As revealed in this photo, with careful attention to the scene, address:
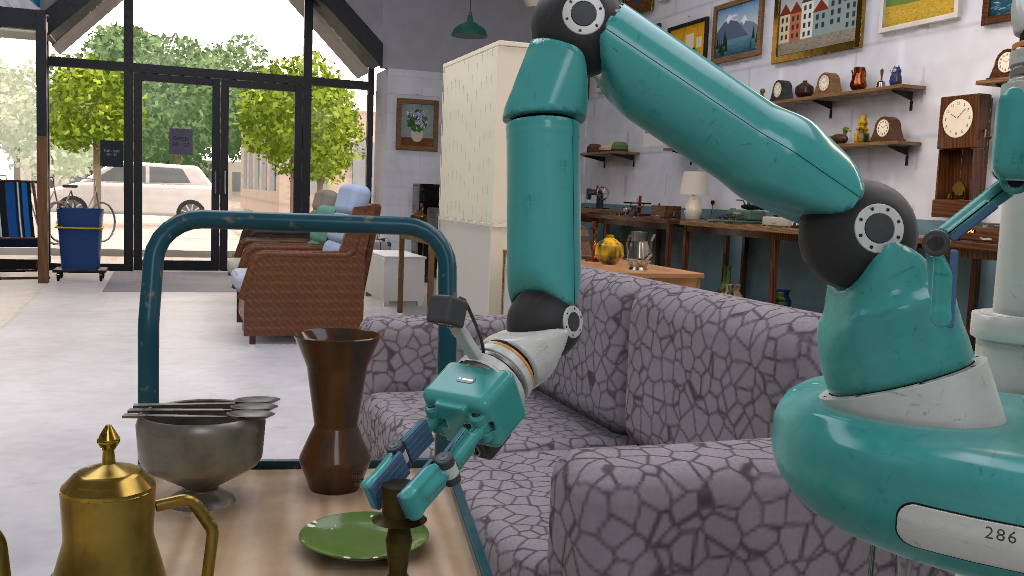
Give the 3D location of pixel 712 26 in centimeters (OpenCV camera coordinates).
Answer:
(181.0, -236.1, 848.1)

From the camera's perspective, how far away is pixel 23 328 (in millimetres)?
6519

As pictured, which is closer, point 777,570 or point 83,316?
point 777,570

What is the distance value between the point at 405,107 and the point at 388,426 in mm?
9021

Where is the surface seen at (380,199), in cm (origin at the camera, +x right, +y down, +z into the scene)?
(-161.6, -108.7, 1154.0)

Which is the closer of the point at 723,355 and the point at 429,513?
the point at 429,513

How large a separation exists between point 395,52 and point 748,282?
5.43 metres

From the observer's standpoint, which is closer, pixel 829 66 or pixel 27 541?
pixel 27 541

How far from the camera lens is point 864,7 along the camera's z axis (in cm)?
660.3

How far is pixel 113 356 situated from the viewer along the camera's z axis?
561.5 centimetres

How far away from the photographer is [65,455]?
11.718 feet

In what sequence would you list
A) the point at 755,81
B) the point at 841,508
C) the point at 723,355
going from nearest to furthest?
the point at 841,508
the point at 723,355
the point at 755,81

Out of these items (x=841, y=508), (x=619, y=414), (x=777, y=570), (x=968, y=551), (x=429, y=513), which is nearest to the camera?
(x=968, y=551)

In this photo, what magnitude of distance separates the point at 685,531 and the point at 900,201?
766 millimetres

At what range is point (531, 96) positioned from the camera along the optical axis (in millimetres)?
873

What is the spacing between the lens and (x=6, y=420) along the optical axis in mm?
4049

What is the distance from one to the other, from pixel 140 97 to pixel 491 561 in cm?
1032.8

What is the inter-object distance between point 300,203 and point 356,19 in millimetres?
2317

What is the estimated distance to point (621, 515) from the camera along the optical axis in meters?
1.44

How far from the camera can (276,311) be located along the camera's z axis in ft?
20.47

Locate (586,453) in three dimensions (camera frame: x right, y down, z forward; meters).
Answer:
(0.123, 0.273, 1.552)

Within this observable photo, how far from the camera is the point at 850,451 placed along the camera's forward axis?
0.82 metres

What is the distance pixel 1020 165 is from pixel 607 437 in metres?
2.10
